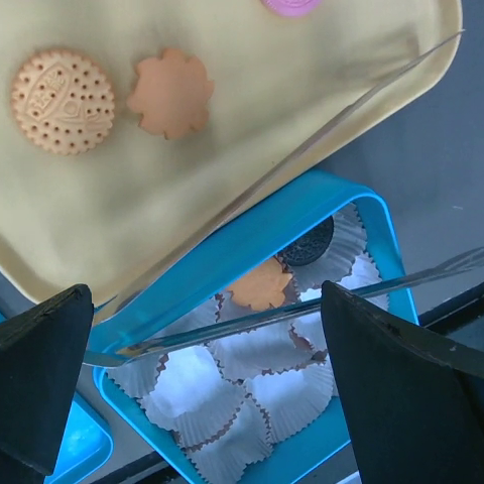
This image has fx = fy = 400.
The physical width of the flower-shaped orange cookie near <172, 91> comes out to 36 mm.
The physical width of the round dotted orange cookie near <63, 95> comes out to 46 mm.
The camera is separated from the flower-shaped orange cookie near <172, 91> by 197 mm.
